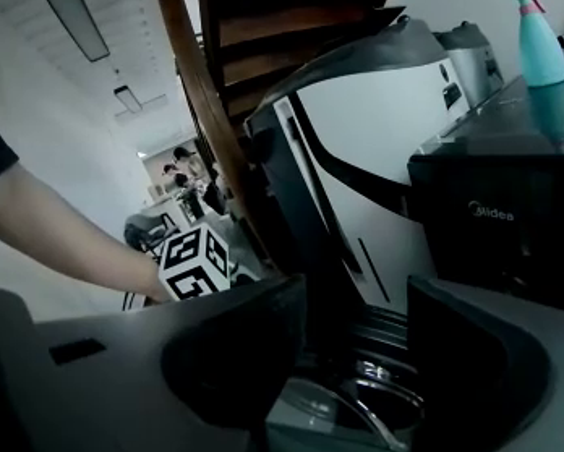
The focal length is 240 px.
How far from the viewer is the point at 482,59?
67.6cm

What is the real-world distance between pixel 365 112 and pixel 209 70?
123.9 centimetres

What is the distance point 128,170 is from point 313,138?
4040 mm

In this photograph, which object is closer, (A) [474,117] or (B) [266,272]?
(A) [474,117]

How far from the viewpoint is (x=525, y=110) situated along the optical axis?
0.572 ft

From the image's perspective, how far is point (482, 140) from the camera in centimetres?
18.0

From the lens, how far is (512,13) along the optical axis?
0.569 m

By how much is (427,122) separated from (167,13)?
159.1cm

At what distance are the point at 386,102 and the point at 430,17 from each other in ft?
4.280

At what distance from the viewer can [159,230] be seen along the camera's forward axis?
2993 mm

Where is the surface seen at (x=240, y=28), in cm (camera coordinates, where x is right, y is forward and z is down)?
(-28.0, 104.3, -100.1)

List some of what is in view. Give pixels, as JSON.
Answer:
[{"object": "door", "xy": [381, 388]}]

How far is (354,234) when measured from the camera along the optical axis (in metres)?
0.654

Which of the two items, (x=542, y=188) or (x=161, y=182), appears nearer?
(x=542, y=188)

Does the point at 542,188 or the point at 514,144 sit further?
the point at 514,144

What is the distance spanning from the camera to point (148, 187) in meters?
3.978

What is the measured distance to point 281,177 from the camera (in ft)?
2.663

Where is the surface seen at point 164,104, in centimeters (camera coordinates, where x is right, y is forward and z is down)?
(-214.5, 390.3, -195.8)
